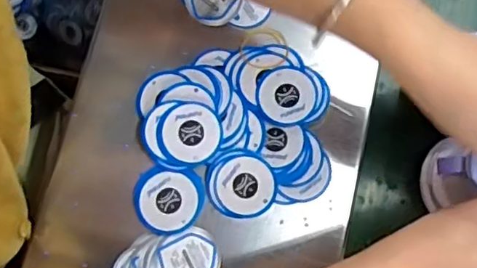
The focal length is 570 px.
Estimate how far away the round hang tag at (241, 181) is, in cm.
44.1
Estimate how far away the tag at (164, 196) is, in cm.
43.4
